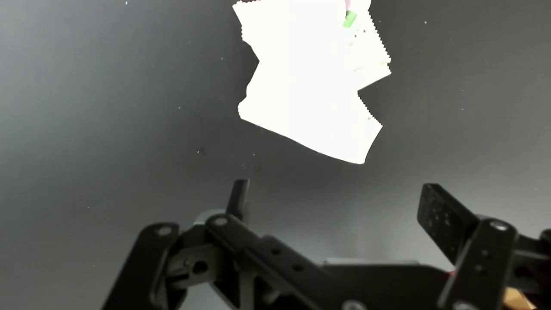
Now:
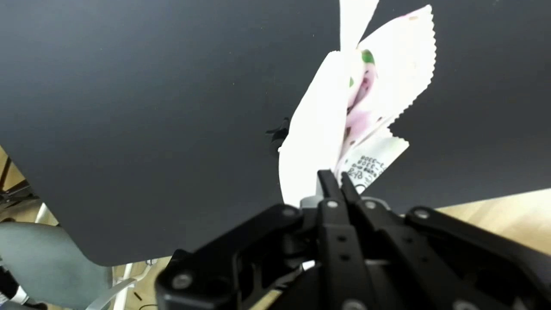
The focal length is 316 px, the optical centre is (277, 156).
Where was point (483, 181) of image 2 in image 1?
out of view
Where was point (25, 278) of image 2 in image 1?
out of view
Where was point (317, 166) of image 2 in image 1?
moved
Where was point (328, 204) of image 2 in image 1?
on the gripper
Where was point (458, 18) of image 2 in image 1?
out of view
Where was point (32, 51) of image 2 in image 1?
out of view
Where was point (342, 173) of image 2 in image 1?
moved
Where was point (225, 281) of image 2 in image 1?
on the gripper
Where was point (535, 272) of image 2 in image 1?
on the gripper
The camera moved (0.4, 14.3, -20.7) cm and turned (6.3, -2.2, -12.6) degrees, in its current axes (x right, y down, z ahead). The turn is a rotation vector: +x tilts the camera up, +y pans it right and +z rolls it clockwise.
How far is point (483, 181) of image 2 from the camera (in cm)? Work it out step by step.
Match in image 1: out of view, so can't triangulate
Depth ≈ 57.4 cm
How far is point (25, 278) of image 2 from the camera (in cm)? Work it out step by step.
Match in image 1: out of view, so can't triangulate
Depth ≈ 132.6 cm
